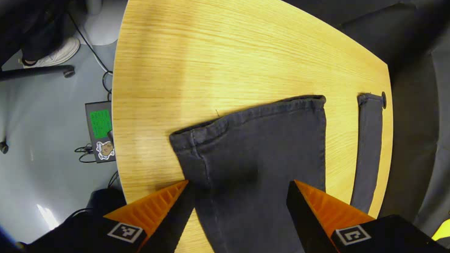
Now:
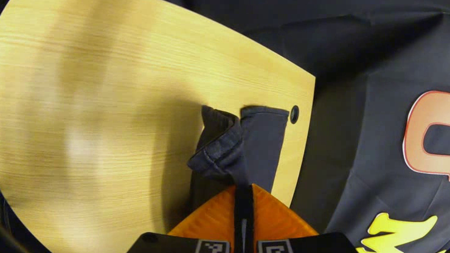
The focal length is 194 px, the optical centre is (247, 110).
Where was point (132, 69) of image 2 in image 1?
[287, 61]
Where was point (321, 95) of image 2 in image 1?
[396, 80]
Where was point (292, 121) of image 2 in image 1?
[384, 106]
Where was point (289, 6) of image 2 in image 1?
[346, 4]
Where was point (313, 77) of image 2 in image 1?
[386, 64]
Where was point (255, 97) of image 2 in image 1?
[361, 86]
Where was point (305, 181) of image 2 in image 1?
[401, 164]
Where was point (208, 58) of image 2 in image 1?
[329, 52]
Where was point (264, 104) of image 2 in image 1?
[368, 92]
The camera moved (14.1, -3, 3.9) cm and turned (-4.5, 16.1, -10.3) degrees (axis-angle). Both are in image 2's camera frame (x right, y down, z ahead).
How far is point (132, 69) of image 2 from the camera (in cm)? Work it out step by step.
Match in image 1: (287, 61)
Lens distortion: too large to triangulate
Depth by eye ≈ 20.7 cm
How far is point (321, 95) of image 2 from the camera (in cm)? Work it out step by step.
Match in image 1: (396, 80)
Lens distortion: too large to triangulate
Depth by eye ≈ 62.7 cm
